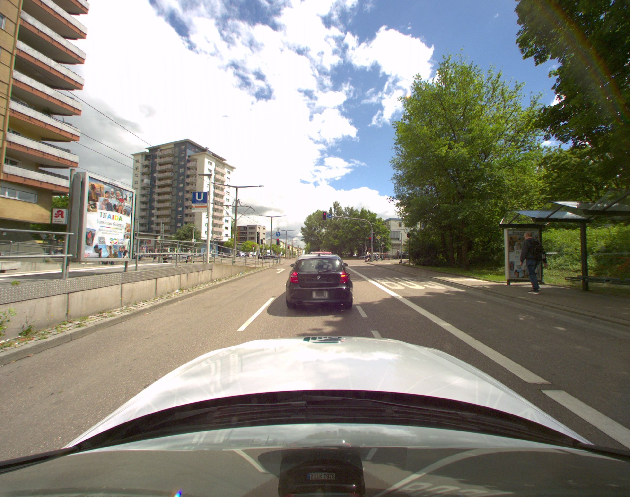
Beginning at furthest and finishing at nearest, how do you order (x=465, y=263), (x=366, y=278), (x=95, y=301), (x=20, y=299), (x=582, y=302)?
(x=465, y=263), (x=366, y=278), (x=582, y=302), (x=95, y=301), (x=20, y=299)

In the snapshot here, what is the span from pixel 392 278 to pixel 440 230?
33.4 feet

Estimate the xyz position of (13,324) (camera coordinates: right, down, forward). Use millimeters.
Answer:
(-4799, 1208, 3704)

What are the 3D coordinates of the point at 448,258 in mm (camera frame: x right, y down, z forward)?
(11199, 1009, 20494)

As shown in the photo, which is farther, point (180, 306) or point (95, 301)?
point (180, 306)

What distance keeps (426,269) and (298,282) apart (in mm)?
13463

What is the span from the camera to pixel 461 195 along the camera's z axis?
15.7 m

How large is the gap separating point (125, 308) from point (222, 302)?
220 cm

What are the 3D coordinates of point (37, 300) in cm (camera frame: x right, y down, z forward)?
(-486, 91, 407)

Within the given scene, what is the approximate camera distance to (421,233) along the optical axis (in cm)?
2140

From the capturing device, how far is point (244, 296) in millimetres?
7771

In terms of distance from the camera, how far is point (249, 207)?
29.5 metres

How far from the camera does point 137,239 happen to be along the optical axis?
6370 millimetres

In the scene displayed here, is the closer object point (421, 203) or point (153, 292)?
point (153, 292)

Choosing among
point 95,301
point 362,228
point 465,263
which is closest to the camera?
point 95,301

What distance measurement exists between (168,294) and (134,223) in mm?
2383

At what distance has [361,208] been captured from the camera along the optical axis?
72.1m

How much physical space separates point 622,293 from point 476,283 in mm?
3608

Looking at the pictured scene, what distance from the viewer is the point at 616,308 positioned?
17.4 ft

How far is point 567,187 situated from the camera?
23.2m

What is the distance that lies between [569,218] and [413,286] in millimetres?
5474

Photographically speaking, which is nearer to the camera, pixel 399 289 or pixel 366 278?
pixel 399 289

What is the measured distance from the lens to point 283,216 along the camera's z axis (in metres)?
53.8
